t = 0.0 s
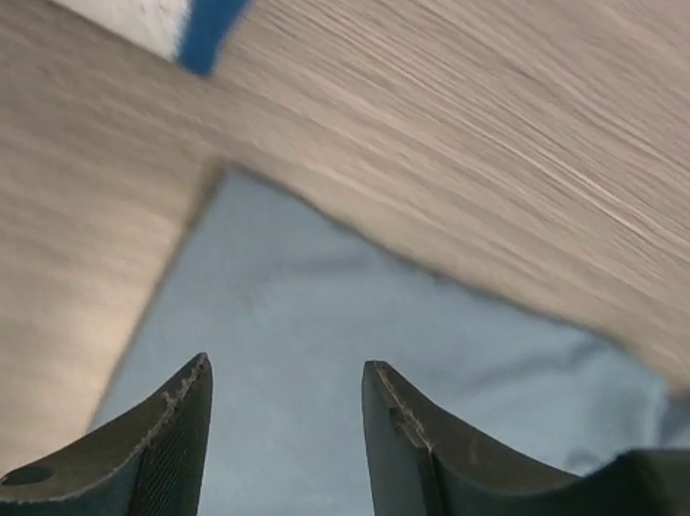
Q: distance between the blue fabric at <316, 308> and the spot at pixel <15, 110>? About 5.0 in
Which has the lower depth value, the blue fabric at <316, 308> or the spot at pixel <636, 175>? The blue fabric at <316, 308>
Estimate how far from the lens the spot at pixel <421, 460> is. About 3.2 in
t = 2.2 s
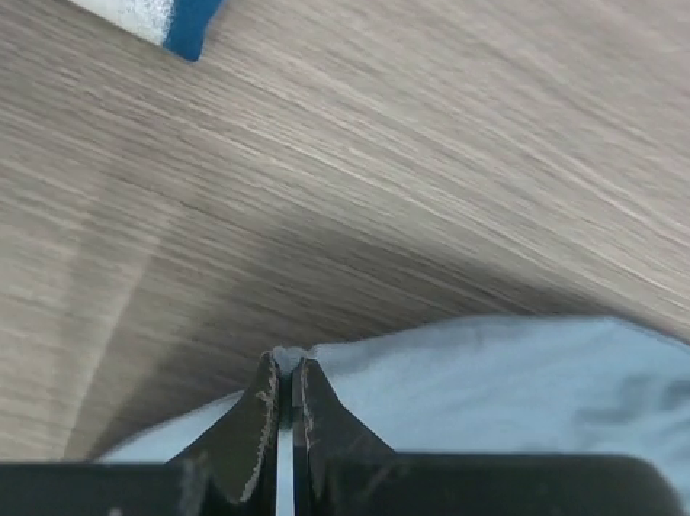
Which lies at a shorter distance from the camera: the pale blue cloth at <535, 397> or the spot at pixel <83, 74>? The spot at pixel <83, 74>
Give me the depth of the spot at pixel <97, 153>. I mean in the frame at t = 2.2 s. About 8.0 in
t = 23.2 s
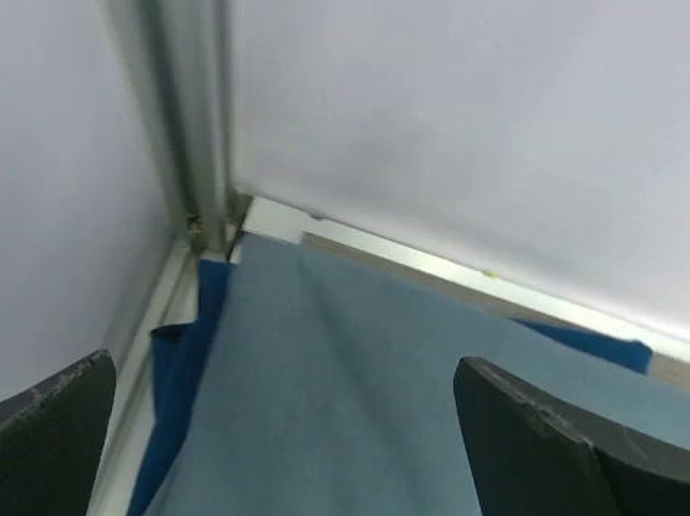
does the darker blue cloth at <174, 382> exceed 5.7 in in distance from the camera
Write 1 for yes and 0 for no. 1
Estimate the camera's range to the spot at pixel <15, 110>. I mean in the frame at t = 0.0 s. About 6.8 in
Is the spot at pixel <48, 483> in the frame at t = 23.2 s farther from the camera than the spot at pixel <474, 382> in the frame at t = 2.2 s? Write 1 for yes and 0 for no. 0
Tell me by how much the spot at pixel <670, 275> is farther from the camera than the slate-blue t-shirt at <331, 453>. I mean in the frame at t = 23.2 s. About 1.5 in
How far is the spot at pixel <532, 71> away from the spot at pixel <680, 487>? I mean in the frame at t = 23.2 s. About 5.3 in
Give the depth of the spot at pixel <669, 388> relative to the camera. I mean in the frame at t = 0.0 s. About 13.3 in
